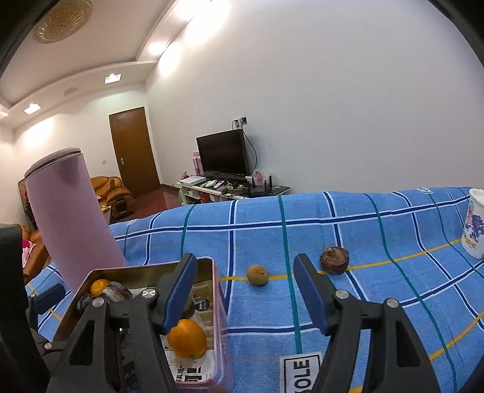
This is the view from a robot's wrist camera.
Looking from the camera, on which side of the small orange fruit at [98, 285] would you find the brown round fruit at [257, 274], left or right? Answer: right
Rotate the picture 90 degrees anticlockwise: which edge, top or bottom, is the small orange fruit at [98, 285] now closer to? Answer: bottom
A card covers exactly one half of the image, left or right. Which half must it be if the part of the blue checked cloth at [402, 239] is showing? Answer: left
